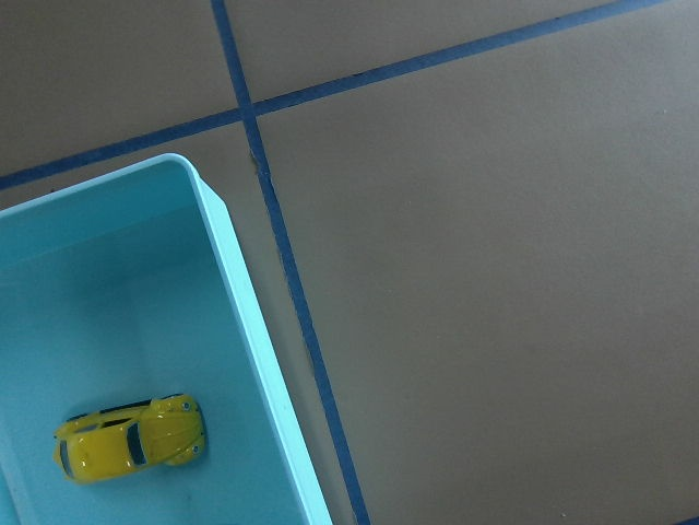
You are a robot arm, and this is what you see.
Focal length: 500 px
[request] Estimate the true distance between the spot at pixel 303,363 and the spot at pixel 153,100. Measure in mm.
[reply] It's about 233 millimetres.
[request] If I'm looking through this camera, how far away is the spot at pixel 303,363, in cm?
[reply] Roughly 39.0 centimetres.
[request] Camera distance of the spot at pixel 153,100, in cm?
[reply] It's about 38.8 centimetres away.
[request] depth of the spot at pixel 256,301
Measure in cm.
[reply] 37.8 centimetres from the camera.
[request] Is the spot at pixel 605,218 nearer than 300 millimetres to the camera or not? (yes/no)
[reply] no
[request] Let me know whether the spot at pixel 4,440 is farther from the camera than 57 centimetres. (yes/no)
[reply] no
